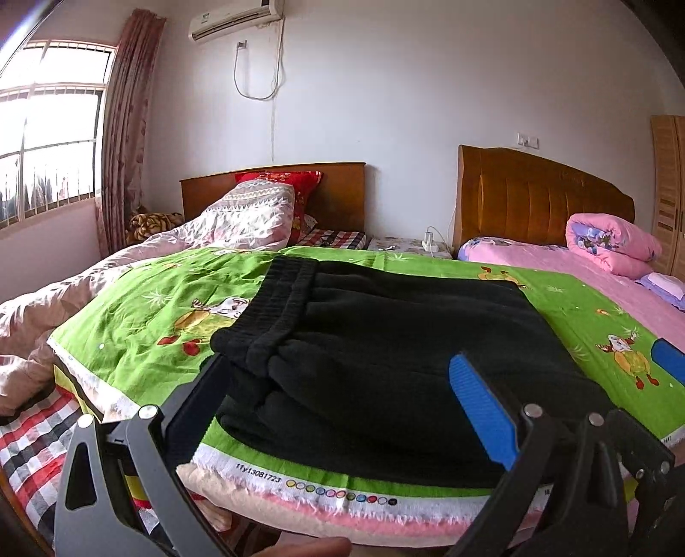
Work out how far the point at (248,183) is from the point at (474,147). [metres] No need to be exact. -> 1.5
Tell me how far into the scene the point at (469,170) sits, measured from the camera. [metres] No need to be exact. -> 1.4
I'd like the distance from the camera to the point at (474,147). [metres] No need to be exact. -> 1.4
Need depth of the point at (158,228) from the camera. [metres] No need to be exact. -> 1.6
